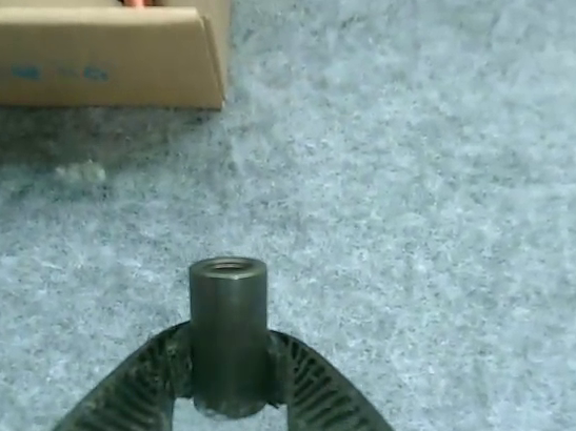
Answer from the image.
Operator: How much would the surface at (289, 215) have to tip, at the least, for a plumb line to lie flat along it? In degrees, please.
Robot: 90
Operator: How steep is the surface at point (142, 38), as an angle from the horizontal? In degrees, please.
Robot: 89
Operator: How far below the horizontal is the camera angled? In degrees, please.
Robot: 77
